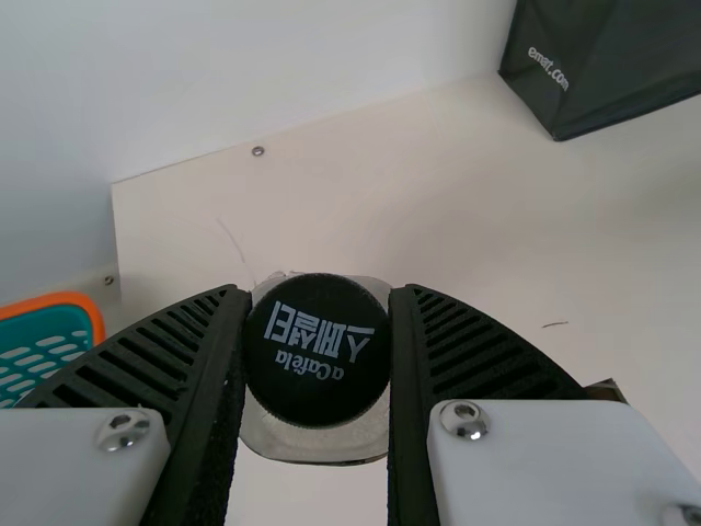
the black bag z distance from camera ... 0.412 m
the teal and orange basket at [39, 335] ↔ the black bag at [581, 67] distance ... 0.574 m
